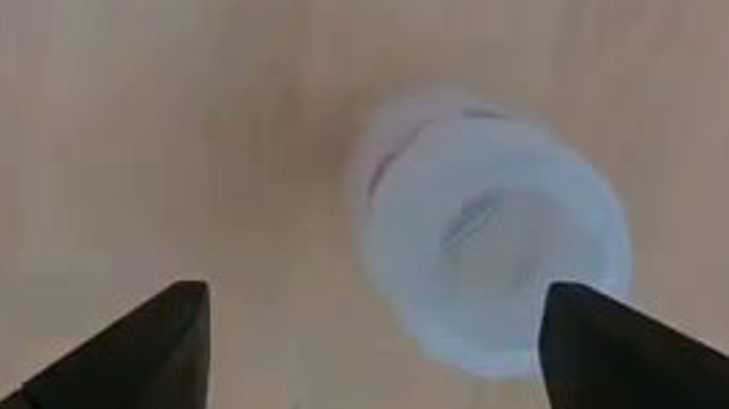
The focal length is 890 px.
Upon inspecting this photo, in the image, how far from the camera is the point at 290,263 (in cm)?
17.4

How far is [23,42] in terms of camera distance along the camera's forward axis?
0.162 meters

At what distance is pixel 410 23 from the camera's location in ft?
0.545

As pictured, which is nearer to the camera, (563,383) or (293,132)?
(563,383)

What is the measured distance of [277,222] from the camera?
6.77 inches

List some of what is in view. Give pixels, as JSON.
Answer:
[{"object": "pale-blue translucent vial", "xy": [487, 230]}]

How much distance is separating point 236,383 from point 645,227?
0.283ft

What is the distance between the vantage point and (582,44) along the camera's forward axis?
0.555ft

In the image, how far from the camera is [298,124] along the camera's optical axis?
16.8cm

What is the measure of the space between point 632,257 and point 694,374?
9.5 cm

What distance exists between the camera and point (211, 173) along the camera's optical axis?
16.9 cm

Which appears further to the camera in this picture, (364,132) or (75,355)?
(364,132)

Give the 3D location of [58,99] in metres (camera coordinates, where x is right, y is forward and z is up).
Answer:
(-0.059, 0.165, 0.020)

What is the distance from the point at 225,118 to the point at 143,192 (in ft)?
0.071

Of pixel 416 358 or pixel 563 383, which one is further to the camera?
pixel 416 358

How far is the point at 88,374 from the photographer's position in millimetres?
79

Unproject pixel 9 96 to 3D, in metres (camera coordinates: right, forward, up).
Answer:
(-0.068, 0.164, 0.021)

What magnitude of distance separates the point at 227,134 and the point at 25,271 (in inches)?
1.92
